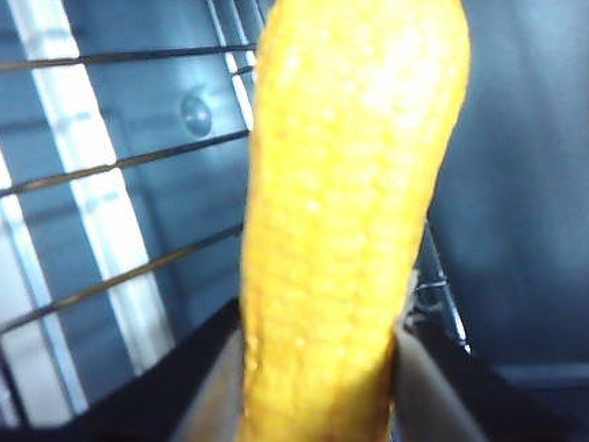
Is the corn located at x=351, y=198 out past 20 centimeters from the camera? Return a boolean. False
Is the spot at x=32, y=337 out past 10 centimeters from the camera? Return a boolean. True
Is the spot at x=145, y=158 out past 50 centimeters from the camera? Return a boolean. False
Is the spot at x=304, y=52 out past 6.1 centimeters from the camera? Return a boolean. True
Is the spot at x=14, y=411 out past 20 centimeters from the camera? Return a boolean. False
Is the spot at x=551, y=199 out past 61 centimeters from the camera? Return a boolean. False
